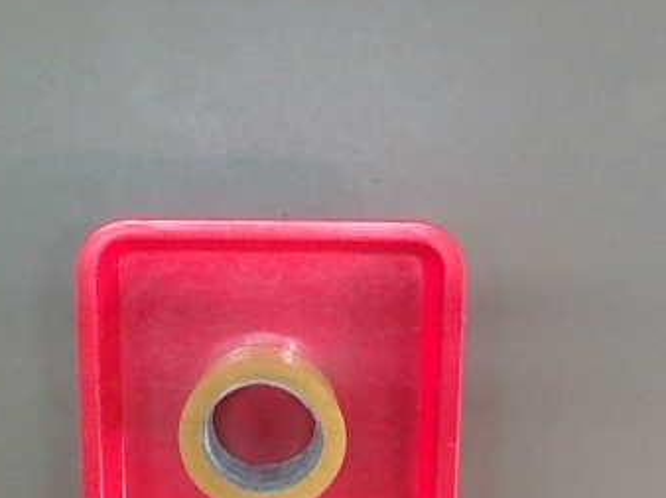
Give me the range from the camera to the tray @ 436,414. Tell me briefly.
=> Roughly 54.1 centimetres.
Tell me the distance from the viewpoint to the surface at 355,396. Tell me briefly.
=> It's about 55.6 centimetres away.
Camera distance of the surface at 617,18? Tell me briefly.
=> Its depth is about 55.2 centimetres.
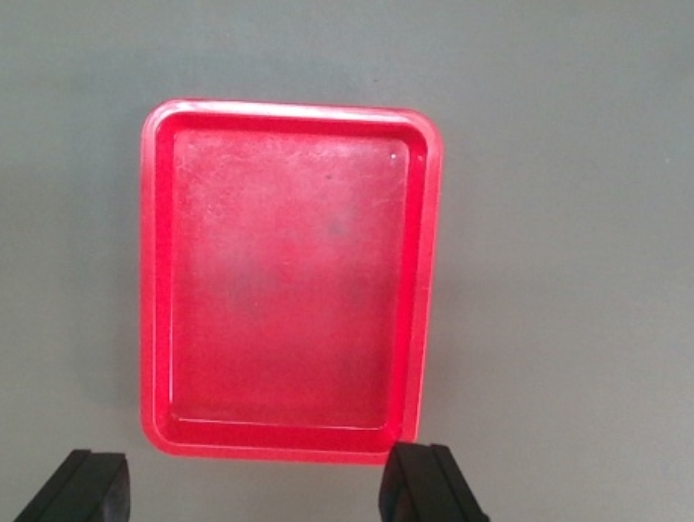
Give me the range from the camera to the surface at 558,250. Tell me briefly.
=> Roughly 57.4 centimetres.
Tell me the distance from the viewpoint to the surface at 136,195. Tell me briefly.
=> It's about 53.6 centimetres away.
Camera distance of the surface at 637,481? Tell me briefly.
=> Its depth is about 61.6 centimetres.
